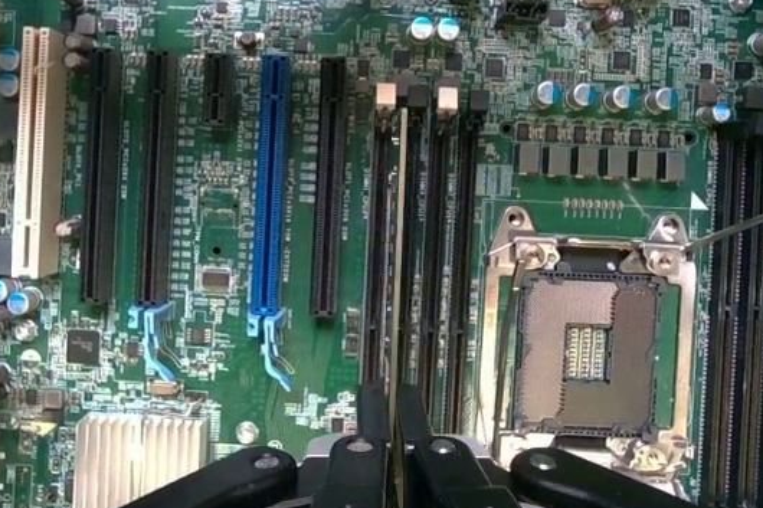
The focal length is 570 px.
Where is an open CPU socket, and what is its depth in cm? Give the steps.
Location: (589, 348)
Edge pixels: (481, 347), (693, 355)
Size in the image = √((693 − 481)² + (355 − 347)²) = 212 px
Real size ≈ 7.7 cm
Depth = focal length × real size / size in the image = 570 × 7.7 / 212 = 20.7 cm
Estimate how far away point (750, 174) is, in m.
0.202
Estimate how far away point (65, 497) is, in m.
0.206
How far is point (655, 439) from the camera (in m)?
0.200
